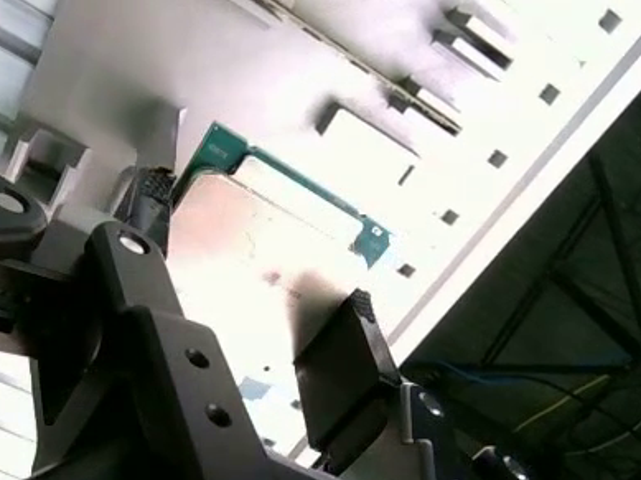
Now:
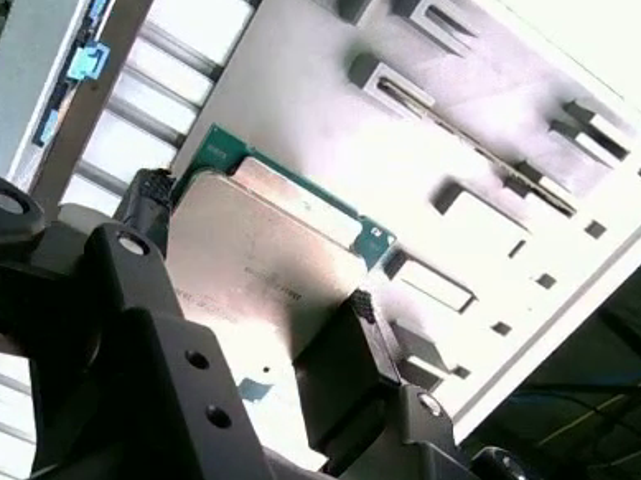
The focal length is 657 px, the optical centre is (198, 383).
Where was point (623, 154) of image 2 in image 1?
[506, 62]
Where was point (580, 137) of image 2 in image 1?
[458, 43]
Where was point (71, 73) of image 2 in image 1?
out of view
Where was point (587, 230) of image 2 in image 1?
[490, 160]
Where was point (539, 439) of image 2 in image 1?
[515, 425]
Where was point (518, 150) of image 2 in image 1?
[402, 66]
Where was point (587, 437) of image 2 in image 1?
[563, 424]
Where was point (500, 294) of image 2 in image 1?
[398, 230]
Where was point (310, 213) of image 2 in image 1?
moved
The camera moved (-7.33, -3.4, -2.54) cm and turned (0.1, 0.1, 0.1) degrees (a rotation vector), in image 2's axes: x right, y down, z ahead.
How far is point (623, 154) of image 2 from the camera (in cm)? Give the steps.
Match in image 1: (506, 62)
Lens distortion: too large to triangulate
Estimated depth ≈ 33.5 cm
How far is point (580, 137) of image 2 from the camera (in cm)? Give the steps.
Match in image 1: (458, 43)
Lens distortion: too large to triangulate
Estimated depth ≈ 33.0 cm
